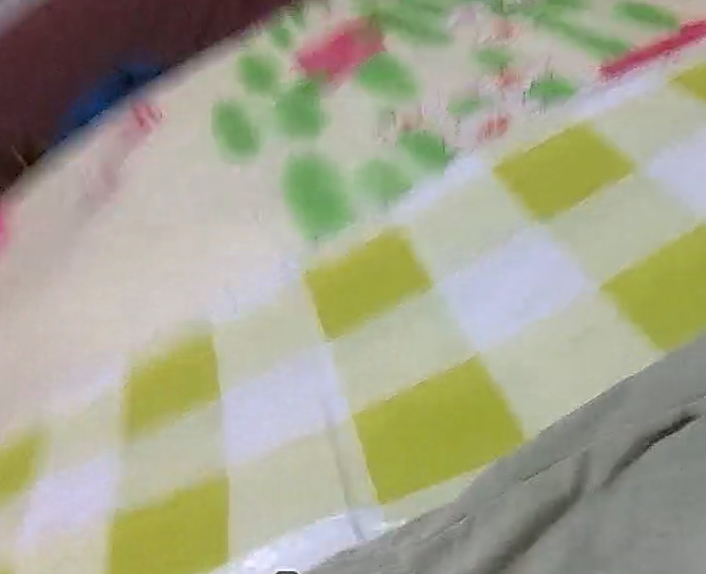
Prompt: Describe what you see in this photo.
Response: The blurry photo shows a pale patterned cloth or cover with a checked border in yellow-green, cream and white, and green and pink-red patches beyond it. A wrinkled grey-green fabric covers the lower right corner. The upper left is a dark reddish-brown area with something blue in it.

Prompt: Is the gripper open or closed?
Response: Can't tell; no gripper is clearly visible.

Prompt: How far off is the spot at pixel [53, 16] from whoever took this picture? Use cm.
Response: Approximately 171 centimetres.

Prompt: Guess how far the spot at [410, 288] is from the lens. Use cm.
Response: Approximately 33 centimetres.

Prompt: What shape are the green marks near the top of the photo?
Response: Most of them are rounded ovals, a bit like leaves.

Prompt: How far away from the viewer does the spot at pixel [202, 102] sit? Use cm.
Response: Approximately 78 centimetres.

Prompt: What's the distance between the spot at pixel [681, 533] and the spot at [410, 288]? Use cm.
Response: Approximately 17 centimetres.

